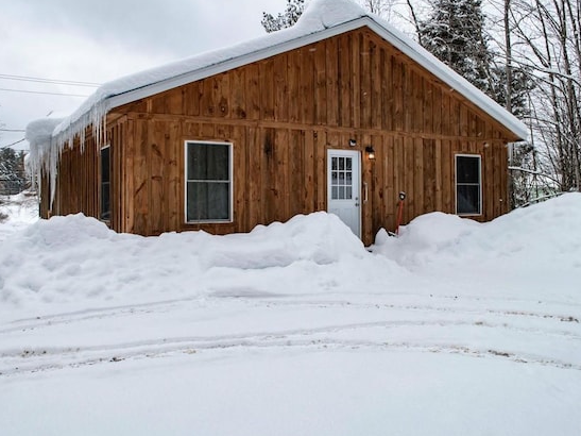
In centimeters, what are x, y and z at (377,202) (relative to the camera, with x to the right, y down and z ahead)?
(177, -31, 935)

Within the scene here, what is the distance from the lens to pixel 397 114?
31.4 feet

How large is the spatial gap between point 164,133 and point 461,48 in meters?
16.4

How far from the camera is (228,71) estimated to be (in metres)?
7.92

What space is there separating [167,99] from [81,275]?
323cm

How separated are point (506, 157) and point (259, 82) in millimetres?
6257

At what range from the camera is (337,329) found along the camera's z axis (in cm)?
430

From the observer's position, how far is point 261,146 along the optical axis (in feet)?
27.1

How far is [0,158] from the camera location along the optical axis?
26.3 m

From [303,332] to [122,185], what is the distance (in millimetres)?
4574

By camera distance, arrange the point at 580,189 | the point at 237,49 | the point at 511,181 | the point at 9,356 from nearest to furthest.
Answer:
the point at 9,356 → the point at 237,49 → the point at 580,189 → the point at 511,181

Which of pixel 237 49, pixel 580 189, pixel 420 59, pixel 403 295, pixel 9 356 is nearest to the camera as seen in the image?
pixel 9 356

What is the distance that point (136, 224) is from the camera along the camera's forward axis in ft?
23.7

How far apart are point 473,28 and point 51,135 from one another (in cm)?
1642

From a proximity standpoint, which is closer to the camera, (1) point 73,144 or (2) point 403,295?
(2) point 403,295

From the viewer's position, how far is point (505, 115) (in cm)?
1023

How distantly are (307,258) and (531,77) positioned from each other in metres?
12.1

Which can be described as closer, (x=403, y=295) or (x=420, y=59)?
(x=403, y=295)

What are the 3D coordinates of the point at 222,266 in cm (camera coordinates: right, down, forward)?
(-97, 69, 651)

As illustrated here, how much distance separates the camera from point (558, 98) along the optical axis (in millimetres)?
15049

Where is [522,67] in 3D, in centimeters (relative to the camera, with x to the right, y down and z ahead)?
(701, -455, 1394)

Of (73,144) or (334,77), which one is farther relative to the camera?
(73,144)

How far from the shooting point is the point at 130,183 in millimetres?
7227
